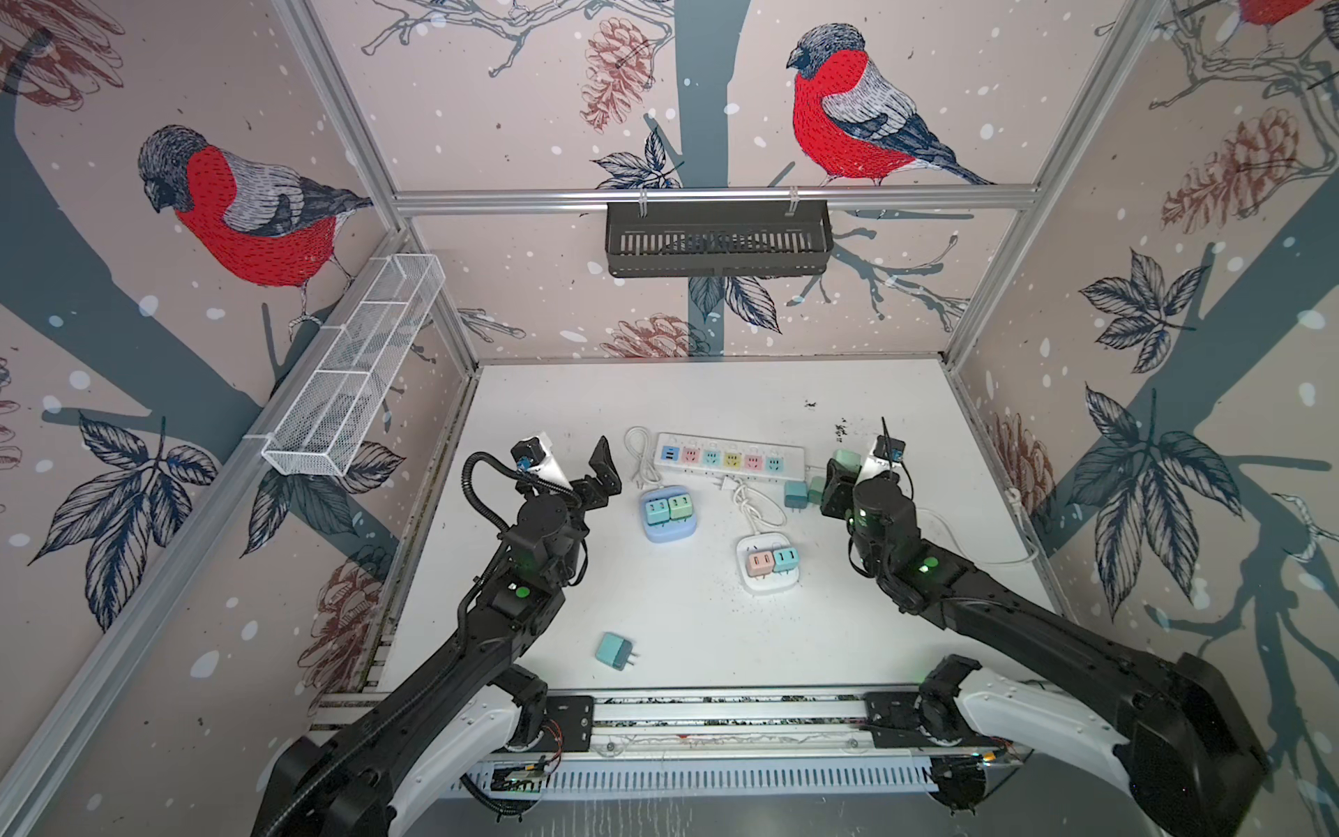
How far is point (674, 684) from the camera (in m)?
0.789
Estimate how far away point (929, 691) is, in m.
0.666
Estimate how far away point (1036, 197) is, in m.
0.931
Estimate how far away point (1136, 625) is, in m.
0.762
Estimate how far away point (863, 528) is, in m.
0.630
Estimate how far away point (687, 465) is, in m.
1.010
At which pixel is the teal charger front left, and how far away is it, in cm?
(657, 510), 89.3 cm
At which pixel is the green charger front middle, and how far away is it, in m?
(678, 507), 0.903 m
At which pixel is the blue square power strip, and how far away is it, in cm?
(681, 531), 93.1 cm
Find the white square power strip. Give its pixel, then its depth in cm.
(767, 561), 83.2 cm
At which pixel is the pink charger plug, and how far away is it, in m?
(759, 564), 0.830 m
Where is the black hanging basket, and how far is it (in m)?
(653, 240), 1.082 m
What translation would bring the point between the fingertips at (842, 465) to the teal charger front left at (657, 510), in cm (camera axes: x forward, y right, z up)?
6.8, -30.5, -8.8
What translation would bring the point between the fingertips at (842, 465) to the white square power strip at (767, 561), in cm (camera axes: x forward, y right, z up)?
0.6, -12.1, -15.8
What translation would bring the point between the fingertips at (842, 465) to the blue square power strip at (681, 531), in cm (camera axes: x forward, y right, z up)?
10.5, -26.3, -13.3
